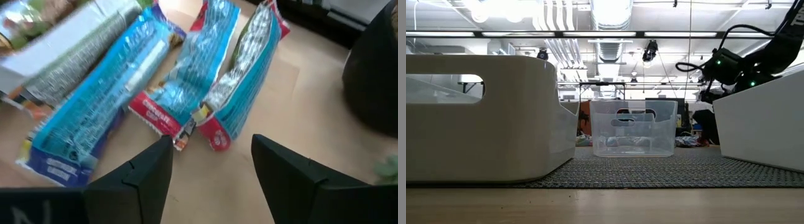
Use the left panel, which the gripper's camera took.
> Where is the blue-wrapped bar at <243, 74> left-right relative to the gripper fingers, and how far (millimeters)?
17 mm right
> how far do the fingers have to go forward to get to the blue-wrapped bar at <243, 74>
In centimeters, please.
Roughly 2.7 cm
